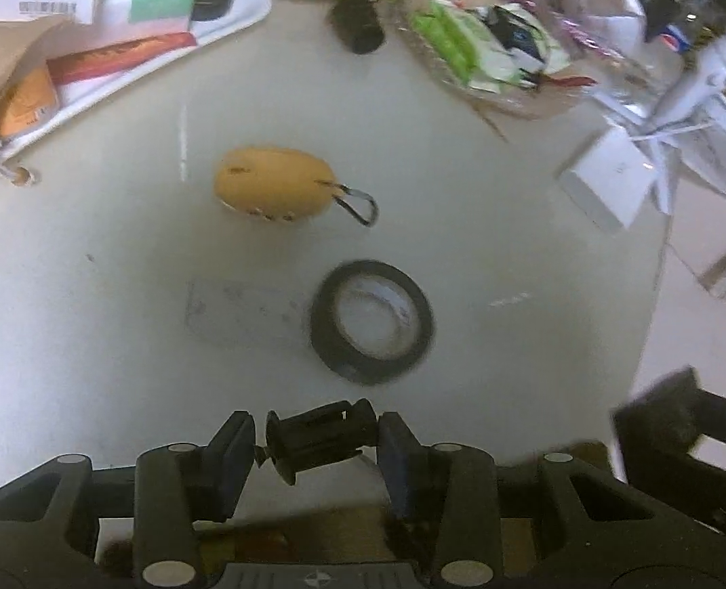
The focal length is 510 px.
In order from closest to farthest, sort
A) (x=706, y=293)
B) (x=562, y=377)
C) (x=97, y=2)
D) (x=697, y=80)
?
(x=97, y=2) → (x=562, y=377) → (x=697, y=80) → (x=706, y=293)

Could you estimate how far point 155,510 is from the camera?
0.072 m

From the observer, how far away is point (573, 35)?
1.912 feet

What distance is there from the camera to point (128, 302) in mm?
257

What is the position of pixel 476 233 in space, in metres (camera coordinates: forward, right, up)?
(0.373, 0.086, 0.046)

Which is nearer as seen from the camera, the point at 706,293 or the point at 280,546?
the point at 280,546

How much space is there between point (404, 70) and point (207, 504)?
44.0cm

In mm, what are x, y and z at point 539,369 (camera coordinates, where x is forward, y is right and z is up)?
(337, 124, -51)

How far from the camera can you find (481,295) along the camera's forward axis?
0.347 m

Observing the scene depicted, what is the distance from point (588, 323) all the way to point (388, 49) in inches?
12.30

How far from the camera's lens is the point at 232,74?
0.366 metres

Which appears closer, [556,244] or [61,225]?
[61,225]

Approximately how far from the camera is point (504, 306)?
1.148 ft

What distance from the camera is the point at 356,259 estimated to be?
0.300 metres

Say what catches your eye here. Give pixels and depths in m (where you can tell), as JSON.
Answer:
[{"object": "pig", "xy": [273, 188], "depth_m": 0.271}, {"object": "tape", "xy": [373, 330], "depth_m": 0.303}, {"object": "clear plate", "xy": [243, 317]}]

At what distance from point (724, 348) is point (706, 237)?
0.325 m

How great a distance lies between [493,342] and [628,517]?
262 millimetres

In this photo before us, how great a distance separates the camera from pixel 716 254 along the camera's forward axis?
1172mm
